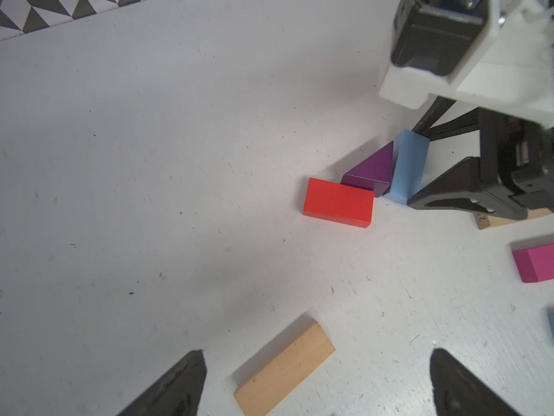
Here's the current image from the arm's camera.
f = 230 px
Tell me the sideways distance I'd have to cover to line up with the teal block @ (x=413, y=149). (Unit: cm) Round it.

right by 11

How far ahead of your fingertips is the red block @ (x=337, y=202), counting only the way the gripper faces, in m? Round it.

0.12

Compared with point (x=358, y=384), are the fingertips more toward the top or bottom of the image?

Top

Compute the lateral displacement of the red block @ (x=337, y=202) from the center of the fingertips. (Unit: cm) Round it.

right by 3

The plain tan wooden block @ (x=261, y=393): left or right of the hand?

left

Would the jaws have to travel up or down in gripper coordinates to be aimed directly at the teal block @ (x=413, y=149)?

up

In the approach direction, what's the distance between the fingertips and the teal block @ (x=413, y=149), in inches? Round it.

6

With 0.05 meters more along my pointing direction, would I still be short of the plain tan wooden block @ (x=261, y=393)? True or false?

False

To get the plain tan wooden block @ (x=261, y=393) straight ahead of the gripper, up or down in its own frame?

down

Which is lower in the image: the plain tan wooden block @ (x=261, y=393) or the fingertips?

The plain tan wooden block @ (x=261, y=393)

